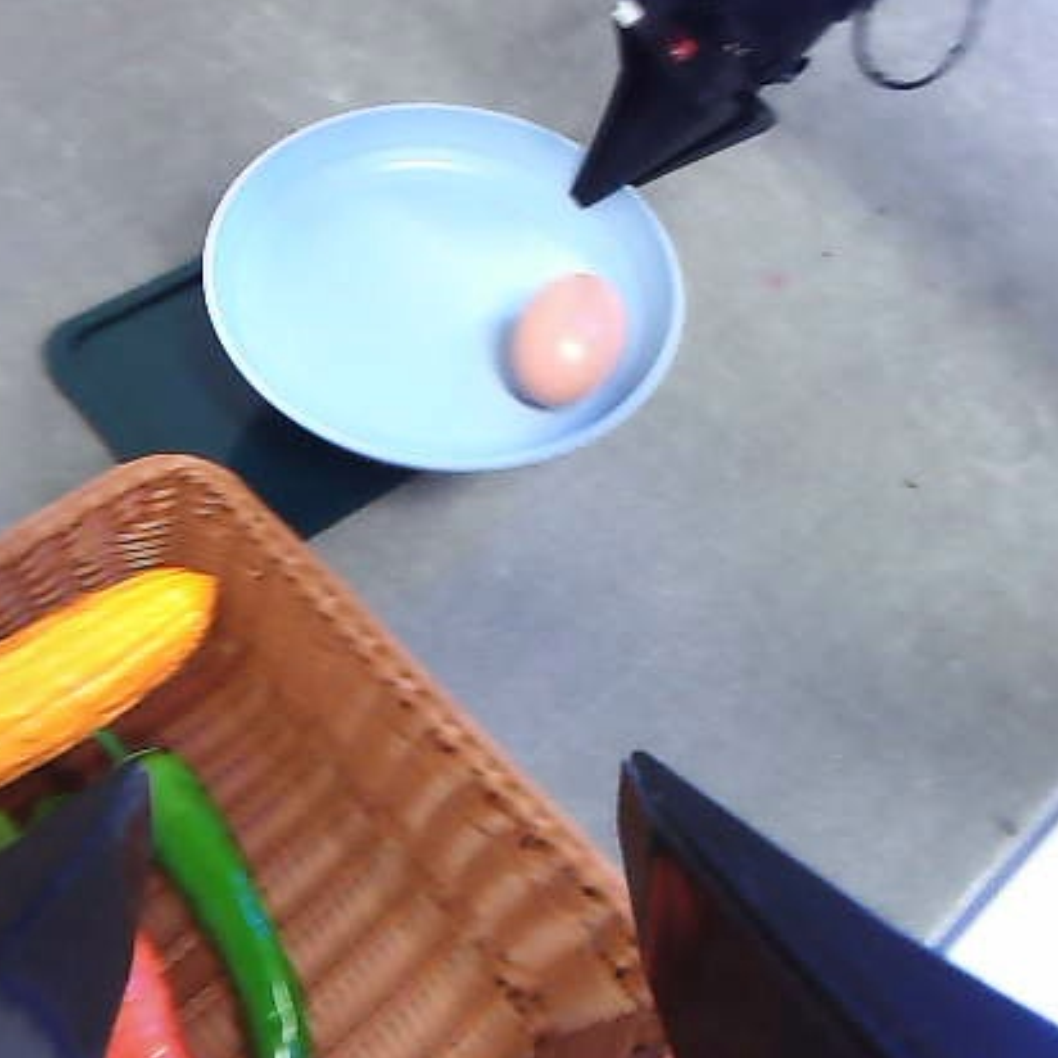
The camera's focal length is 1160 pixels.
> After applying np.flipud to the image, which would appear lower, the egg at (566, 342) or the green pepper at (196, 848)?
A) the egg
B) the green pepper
A)
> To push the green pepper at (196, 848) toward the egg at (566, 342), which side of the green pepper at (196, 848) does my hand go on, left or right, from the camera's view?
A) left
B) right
A)
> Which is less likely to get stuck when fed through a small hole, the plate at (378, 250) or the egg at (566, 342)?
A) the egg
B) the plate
A)
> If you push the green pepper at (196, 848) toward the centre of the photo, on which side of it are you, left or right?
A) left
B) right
A)
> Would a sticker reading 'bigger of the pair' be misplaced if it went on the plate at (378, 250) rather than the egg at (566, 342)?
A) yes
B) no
B)
